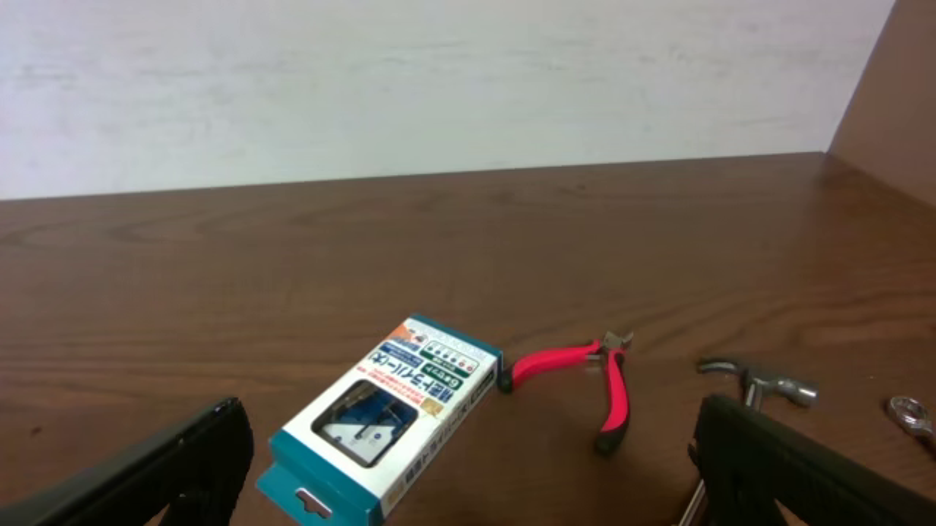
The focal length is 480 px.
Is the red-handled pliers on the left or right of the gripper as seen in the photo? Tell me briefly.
I'm going with right.
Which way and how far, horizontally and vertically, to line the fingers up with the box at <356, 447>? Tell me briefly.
0.06 m left and 0.13 m down, then it's aligned.
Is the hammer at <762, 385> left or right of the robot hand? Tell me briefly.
Right, no doubt.
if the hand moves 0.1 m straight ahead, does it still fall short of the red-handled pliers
Yes.
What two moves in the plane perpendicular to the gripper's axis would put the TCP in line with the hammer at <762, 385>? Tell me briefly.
Go 0.19 m right and 0.13 m down.
